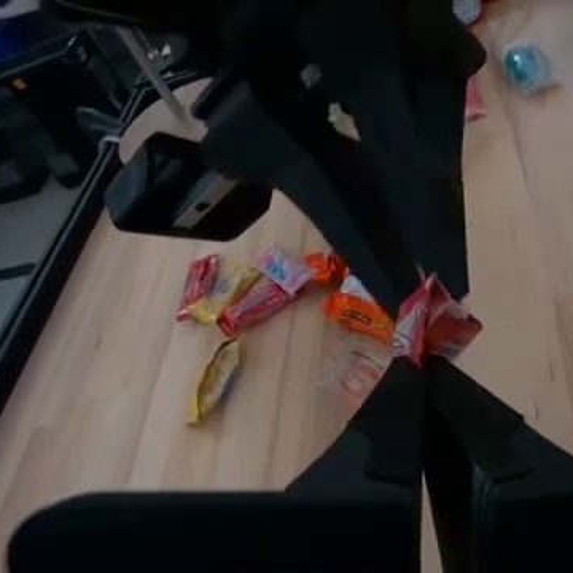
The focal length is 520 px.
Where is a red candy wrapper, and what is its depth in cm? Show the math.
Position in the image: (268, 300)
Edge pixels: (219, 328), (281, 289)
Size in pixels = sqrt((281 - 219)^2 + (328 - 289)^2) = 73 px
Physical size ≈ 4.8 cm
Depth = focal length * physical size / size in pixels = 520 * 4.8 / 73 = 34.2 cm
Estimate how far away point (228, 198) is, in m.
0.21
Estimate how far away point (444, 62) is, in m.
0.15
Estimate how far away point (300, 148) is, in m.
0.14
